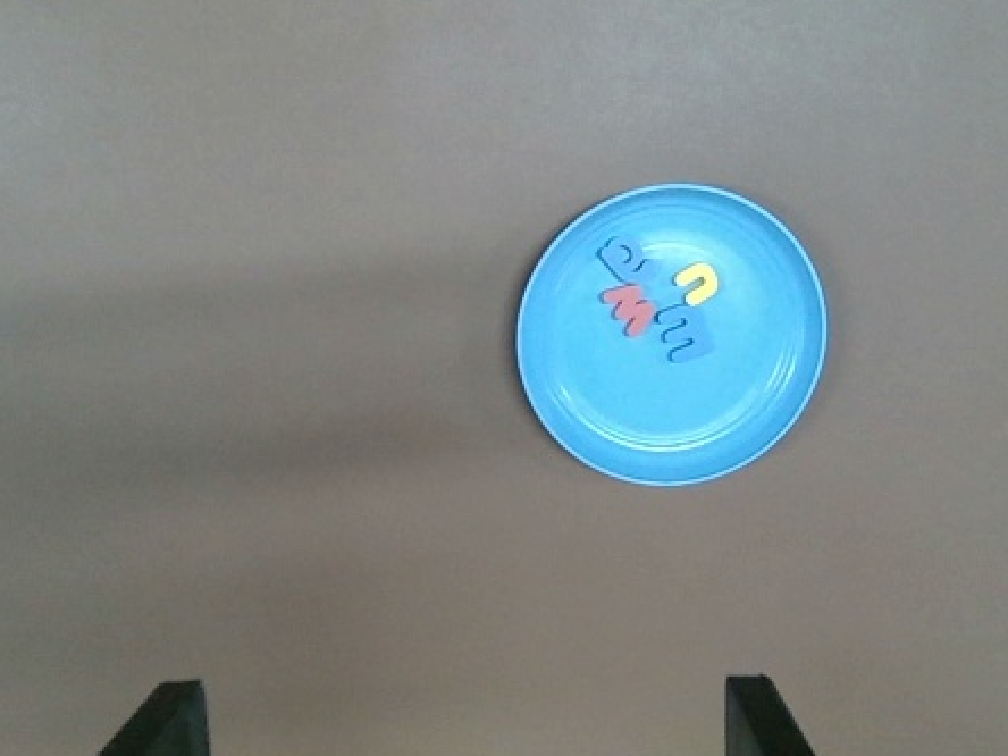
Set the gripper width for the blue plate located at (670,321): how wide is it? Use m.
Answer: about 0.196 meters
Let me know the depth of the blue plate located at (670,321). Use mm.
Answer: about 574 millimeters
